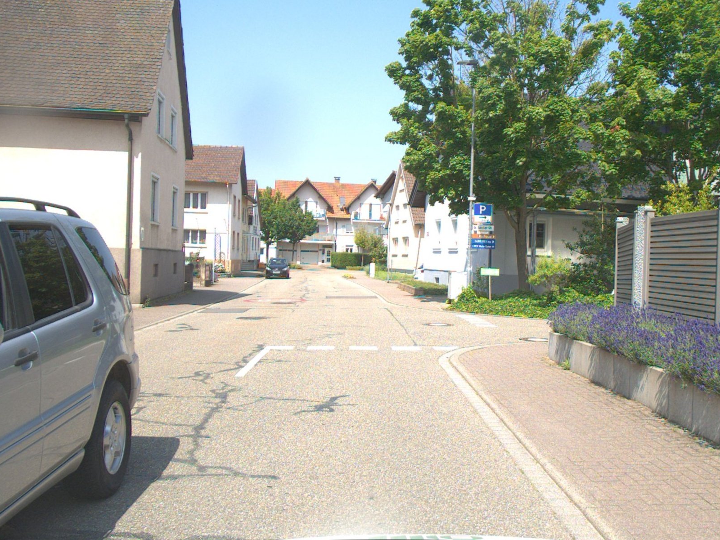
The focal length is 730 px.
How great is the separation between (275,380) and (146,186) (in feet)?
47.6

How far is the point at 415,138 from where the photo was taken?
2425cm

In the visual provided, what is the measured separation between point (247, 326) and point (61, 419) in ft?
42.6

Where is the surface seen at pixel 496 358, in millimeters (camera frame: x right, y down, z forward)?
(2141, 1322, 11317)

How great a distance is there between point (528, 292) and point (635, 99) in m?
7.02

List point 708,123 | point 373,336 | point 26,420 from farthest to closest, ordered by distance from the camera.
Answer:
1. point 708,123
2. point 373,336
3. point 26,420

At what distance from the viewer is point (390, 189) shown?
7547 centimetres

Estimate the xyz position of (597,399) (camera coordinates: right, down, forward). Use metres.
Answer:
(2.58, 1.34, 7.80)

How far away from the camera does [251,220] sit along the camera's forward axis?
72853mm

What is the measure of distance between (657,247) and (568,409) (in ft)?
8.89

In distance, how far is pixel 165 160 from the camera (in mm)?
25210

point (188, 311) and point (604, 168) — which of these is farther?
point (604, 168)

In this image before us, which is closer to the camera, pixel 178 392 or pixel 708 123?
pixel 178 392

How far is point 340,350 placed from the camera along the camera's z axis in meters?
12.3

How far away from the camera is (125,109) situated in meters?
21.0

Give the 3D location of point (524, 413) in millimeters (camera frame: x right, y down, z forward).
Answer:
(1630, 1359, 7166)

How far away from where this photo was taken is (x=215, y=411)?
24.1 feet

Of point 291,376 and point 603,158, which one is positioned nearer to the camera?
point 291,376

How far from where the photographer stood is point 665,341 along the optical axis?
22.2 feet

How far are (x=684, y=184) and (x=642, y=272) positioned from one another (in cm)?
191

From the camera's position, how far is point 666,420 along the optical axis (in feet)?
21.9

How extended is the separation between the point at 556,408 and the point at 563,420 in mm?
579

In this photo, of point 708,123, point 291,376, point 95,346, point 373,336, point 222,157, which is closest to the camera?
point 95,346
